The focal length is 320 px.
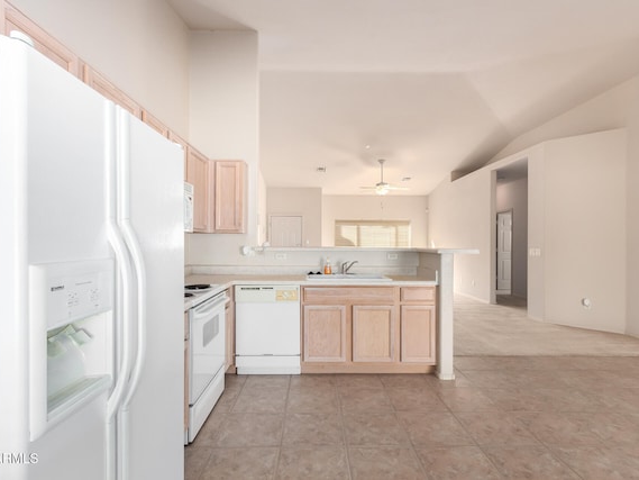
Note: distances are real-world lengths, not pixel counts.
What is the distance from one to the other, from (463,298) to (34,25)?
7.75 metres

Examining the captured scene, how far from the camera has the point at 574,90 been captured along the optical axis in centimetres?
489

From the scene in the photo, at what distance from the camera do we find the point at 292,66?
4.58 meters

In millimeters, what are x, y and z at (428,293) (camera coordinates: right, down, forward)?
(1046, 518, 3117)

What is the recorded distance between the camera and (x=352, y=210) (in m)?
10.6

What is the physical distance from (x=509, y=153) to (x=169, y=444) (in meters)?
7.89

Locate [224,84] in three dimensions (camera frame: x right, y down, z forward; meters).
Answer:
(-1.12, -1.82, 3.80)

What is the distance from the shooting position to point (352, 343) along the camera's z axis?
310cm

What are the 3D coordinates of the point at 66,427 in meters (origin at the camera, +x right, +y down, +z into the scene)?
(-0.62, 0.46, 0.79)

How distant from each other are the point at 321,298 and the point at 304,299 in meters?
0.16

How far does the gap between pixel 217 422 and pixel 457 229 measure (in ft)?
23.9

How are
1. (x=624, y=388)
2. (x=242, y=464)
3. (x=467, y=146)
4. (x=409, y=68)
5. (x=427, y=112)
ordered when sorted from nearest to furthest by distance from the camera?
(x=242, y=464) < (x=624, y=388) < (x=409, y=68) < (x=427, y=112) < (x=467, y=146)

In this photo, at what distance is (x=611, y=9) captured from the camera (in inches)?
128

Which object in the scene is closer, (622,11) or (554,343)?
(622,11)

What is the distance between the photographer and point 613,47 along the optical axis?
12.8ft

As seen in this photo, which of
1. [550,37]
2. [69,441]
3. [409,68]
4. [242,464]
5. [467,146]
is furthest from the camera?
[467,146]

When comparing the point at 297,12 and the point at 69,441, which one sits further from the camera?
the point at 297,12

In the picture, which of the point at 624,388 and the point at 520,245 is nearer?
the point at 624,388

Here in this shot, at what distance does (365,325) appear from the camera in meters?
3.10

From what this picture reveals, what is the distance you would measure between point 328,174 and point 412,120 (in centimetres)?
315

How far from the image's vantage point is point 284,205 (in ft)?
32.7

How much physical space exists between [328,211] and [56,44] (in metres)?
9.27

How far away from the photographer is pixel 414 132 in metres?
6.46
